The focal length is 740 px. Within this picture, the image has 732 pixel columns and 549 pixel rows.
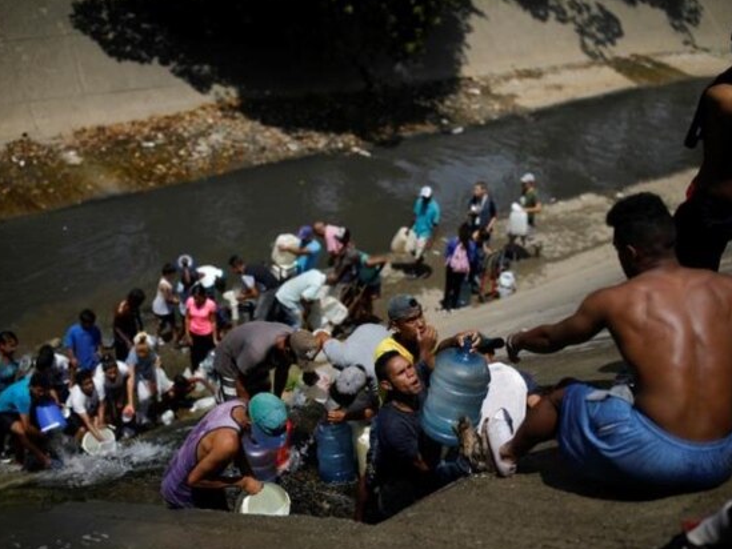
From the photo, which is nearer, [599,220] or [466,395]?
[466,395]

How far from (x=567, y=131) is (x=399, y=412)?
63.7ft

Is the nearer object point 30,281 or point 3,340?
point 3,340

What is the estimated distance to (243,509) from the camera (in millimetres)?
5269

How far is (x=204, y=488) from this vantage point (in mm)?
5047

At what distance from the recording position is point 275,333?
6850 mm

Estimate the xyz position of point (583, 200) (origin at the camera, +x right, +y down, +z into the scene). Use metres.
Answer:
(5.10, -1.74, 17.40)

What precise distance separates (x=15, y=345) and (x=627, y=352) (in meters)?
7.21

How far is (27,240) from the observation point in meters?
14.5

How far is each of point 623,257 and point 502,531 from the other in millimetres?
1561

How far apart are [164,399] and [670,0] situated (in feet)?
99.1

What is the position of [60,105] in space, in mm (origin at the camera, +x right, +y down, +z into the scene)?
(-7375, -4075, 18125)

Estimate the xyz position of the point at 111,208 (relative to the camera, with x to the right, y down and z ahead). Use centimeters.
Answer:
(-545, -141, 1602)

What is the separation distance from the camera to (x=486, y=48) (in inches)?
1007

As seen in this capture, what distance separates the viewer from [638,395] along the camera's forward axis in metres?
3.42

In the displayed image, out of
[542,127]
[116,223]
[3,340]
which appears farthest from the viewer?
[542,127]

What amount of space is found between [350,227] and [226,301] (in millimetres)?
4975

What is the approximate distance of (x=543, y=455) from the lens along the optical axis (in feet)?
15.5

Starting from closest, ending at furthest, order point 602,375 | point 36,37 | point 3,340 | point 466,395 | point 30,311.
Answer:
point 466,395 → point 602,375 → point 3,340 → point 30,311 → point 36,37

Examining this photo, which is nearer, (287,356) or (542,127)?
(287,356)

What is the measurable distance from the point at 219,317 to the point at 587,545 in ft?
24.1

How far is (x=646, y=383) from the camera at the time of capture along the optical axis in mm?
3353

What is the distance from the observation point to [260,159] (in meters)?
18.6
